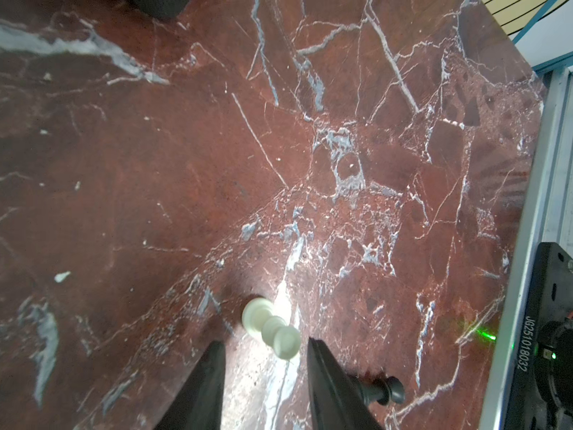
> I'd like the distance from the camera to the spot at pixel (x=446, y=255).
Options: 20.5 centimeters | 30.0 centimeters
20.5 centimeters
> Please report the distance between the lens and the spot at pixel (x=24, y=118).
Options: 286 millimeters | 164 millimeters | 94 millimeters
94 millimeters
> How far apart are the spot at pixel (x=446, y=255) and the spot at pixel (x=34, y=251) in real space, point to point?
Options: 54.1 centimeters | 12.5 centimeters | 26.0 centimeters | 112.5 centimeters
26.0 centimeters
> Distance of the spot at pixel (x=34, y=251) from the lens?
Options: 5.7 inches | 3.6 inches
3.6 inches
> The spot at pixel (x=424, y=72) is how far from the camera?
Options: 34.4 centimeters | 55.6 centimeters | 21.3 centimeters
21.3 centimeters
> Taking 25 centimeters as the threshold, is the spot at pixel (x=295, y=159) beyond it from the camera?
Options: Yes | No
No
